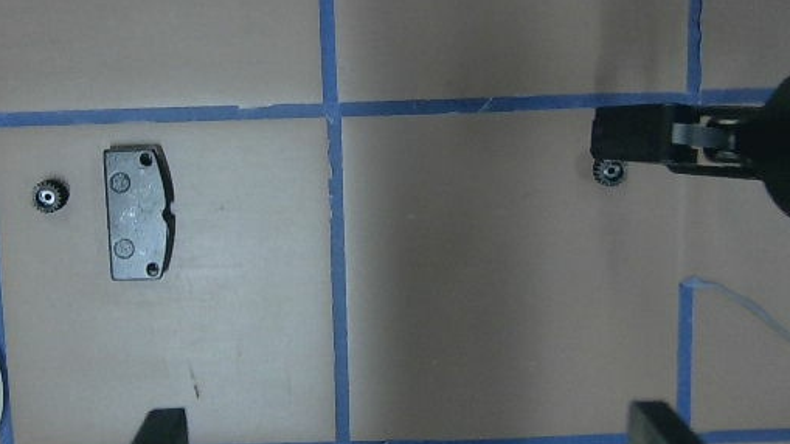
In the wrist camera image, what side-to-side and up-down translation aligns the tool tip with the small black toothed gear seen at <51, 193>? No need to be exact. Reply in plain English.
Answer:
Translate 211 mm left and 2 mm up.
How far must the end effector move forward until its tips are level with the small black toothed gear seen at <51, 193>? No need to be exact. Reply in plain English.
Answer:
Approximately 324 mm.
